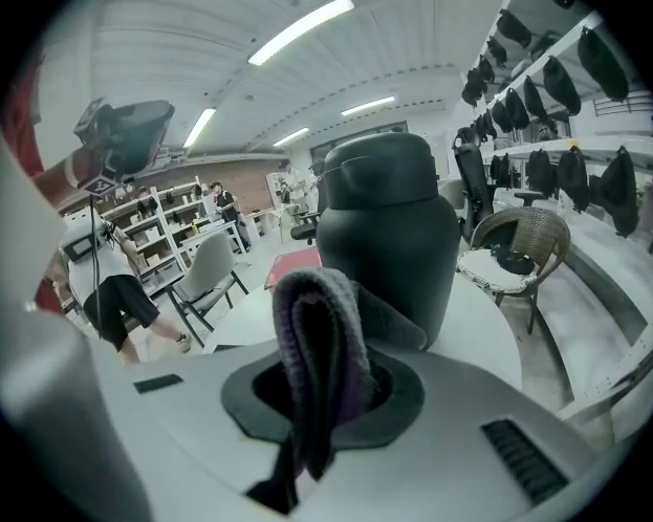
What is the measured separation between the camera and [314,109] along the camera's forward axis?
2.762m

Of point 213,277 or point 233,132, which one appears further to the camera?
point 233,132

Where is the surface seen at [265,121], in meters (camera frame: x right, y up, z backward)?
(-1.500, 3.403, -2.927)

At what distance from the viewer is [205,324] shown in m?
0.811

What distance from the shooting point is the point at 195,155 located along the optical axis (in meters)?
2.998

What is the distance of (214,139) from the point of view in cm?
283.8

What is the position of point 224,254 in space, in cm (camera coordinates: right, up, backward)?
(-64.8, 4.0, -90.7)

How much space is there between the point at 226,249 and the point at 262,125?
13.503 feet

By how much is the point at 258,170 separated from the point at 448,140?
580.7 cm

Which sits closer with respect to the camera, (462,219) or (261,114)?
(462,219)

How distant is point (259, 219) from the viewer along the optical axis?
16.291ft

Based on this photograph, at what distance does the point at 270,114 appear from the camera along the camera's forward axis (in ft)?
8.857

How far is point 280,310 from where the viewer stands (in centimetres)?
6.9

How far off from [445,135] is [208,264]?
537.9 centimetres

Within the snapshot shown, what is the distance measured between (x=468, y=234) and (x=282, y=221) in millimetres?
3024

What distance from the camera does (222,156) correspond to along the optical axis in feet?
11.144

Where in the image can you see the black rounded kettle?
[388,235]

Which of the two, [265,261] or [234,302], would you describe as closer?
[234,302]

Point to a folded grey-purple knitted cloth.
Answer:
(314, 329)
